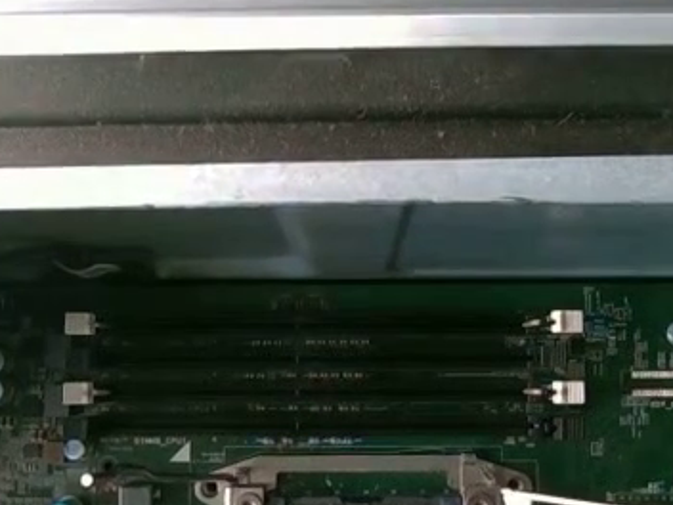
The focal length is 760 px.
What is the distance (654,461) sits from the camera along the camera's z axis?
227 millimetres

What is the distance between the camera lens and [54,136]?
0.092 meters

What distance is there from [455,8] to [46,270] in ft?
0.543

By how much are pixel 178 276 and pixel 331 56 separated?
16.1 cm

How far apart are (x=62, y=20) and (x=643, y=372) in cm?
23.5

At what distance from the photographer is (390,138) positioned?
3.58 inches

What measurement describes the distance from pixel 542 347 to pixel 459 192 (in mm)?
151

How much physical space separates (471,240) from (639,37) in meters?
0.139

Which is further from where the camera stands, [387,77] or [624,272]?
[624,272]

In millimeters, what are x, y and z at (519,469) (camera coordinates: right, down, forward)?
(56, 67, 227)

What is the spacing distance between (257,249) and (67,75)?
12.1 centimetres

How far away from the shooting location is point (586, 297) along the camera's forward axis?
0.236 meters

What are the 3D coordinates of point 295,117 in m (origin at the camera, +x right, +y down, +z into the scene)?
(-0.005, -0.016, 0.091)

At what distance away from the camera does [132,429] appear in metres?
0.231

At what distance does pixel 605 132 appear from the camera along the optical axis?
90 millimetres

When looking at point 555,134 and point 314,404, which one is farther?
point 314,404

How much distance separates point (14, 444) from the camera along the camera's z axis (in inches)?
9.15

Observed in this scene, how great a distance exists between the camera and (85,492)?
0.229 m

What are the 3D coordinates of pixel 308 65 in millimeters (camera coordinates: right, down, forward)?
(-3, -22, 91)

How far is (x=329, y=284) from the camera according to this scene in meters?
0.237

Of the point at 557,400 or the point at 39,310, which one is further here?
the point at 39,310

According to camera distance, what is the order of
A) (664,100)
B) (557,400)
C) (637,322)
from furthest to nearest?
(637,322)
(557,400)
(664,100)

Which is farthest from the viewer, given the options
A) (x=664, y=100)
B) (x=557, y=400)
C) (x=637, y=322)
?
(x=637, y=322)
